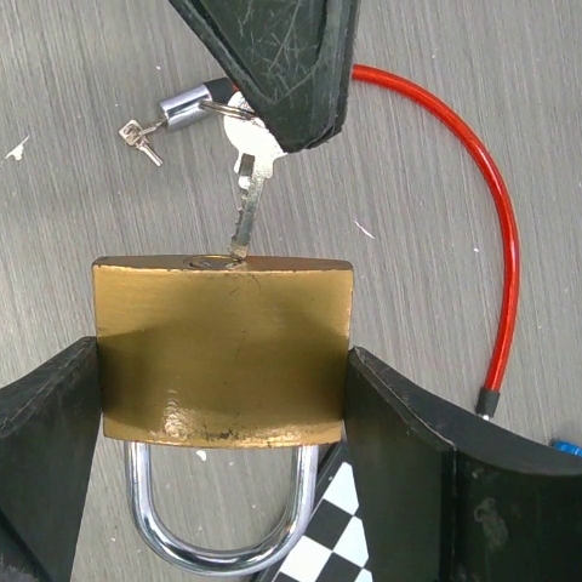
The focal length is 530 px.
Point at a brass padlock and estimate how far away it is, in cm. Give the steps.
Location: (222, 330)
Opposite edges: (100, 351), (346, 351)
Span in pixels = 346 - 100 = 246 px
Actual span ≈ 6.4 cm
Depth = focal length · actual span / span in pixels = 530 · 6.4 / 246 = 13.8 cm
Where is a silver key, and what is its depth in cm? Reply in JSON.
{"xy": [251, 138], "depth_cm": 12.8}
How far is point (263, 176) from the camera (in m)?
0.137
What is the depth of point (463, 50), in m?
0.492
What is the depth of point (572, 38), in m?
0.528
